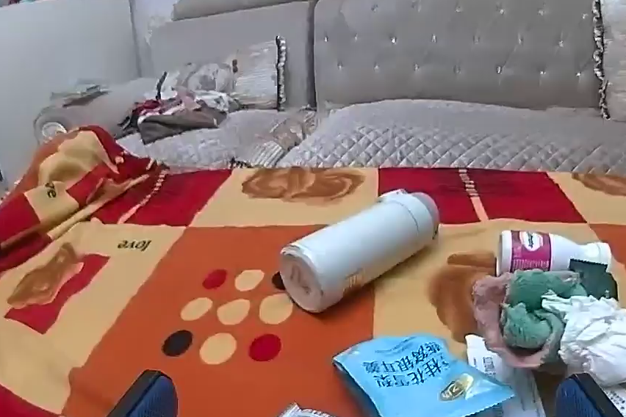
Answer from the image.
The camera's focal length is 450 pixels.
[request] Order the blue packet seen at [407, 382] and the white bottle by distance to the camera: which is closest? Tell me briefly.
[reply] The blue packet, I think.
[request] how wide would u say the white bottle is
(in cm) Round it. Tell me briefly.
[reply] Something like 6 cm.
